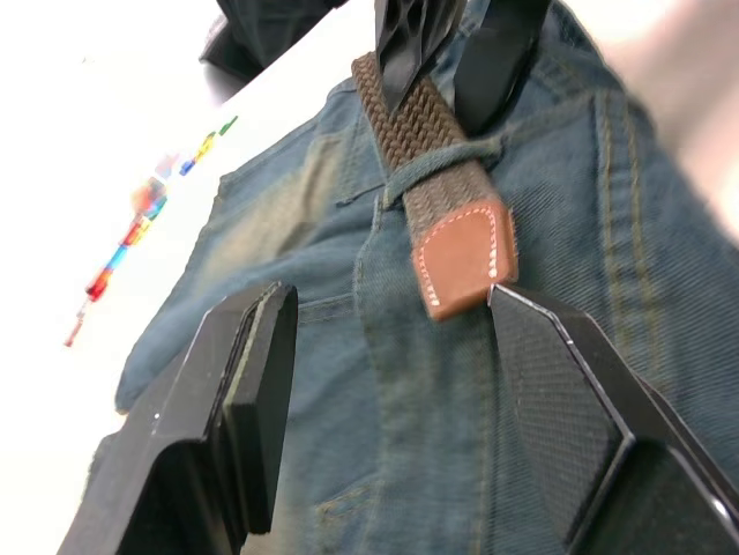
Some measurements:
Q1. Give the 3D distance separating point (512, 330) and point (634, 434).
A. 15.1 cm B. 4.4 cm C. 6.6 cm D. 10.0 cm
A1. B

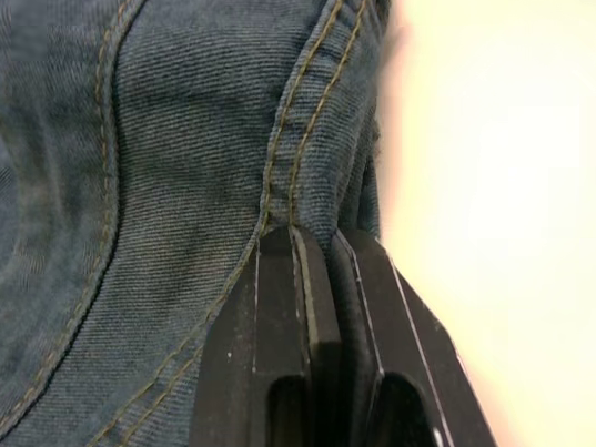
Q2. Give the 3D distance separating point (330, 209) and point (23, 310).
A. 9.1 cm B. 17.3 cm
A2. A

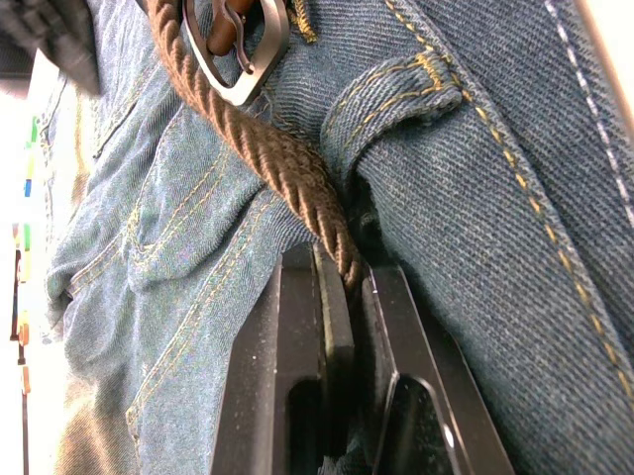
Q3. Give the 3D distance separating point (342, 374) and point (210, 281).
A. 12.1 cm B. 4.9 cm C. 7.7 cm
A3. C

